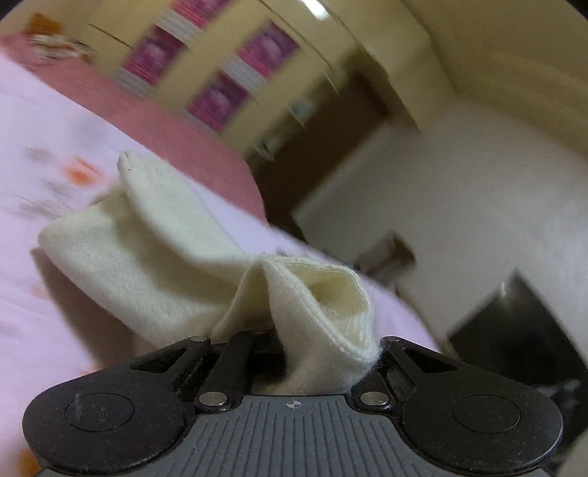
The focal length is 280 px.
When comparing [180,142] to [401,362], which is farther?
[180,142]

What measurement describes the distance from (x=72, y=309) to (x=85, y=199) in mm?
106

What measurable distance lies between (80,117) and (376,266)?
8.205ft

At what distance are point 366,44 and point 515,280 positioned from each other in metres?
2.422

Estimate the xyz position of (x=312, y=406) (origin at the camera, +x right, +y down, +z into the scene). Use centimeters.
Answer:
(0.4, 3.7, 6.1)

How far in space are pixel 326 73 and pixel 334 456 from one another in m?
2.748

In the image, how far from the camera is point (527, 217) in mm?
1698

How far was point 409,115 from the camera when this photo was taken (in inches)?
106.87

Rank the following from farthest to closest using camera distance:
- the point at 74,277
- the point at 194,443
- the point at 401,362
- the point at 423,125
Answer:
the point at 423,125, the point at 74,277, the point at 401,362, the point at 194,443

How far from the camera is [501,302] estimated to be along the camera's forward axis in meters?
1.428

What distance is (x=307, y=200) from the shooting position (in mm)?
3580

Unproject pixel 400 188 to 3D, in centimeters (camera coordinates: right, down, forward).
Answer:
(113.8, -73.8, 277.1)

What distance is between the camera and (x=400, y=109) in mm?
2777

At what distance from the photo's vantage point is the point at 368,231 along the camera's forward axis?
283.6 cm

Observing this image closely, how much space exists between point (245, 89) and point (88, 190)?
233.6cm

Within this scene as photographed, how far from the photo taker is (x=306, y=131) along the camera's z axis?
2.931 m

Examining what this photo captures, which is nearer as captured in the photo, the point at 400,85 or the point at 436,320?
the point at 436,320

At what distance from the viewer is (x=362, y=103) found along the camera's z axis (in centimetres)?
288.9

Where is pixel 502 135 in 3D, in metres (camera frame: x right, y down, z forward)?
(2.173, -1.267, 2.065)

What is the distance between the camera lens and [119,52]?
1428 millimetres

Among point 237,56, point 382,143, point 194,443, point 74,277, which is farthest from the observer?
point 382,143

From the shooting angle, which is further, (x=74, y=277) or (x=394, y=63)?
(x=394, y=63)

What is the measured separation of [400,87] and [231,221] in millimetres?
2980
